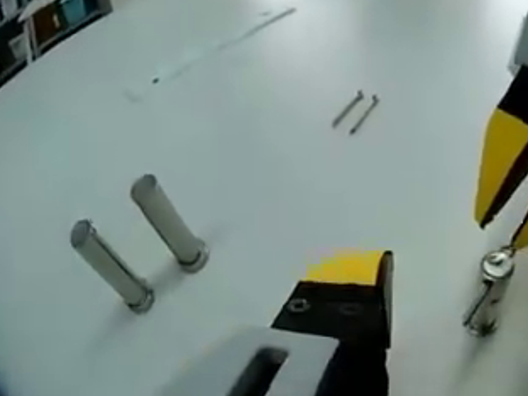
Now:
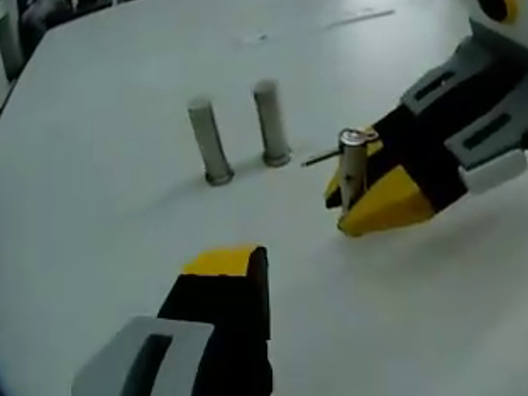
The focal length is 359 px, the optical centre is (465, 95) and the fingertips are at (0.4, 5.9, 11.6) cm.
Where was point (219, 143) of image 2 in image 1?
[118, 262]
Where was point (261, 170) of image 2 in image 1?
[180, 279]
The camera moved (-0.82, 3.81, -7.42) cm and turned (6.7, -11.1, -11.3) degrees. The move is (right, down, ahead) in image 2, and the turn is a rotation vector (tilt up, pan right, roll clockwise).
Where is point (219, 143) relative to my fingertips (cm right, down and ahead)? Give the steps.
In image 1: (118, 262)
Lens distortion: too large to triangulate
Depth by eye: about 21.1 cm
Right of the camera: about -17.6 cm
Down from the camera: about 3.4 cm
From the fingertips = (right, down, depth) - fingertips = (-17.6, 3.4, 21.1) - (0.4, 5.9, 11.6) = (-18.0, -2.5, 9.5) cm
Is that point where the fingertips would close? no
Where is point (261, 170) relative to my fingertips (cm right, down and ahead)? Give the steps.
In image 1: (180, 279)
Lens distortion: too large to triangulate
Depth by eye: about 24.1 cm
Right of the camera: about -15.8 cm
Down from the camera: about 5.8 cm
From the fingertips = (right, down, depth) - fingertips = (-15.8, 5.8, 24.1) - (0.4, 5.9, 11.6) = (-16.2, -0.1, 12.5) cm
Is that point where the fingertips would close? no
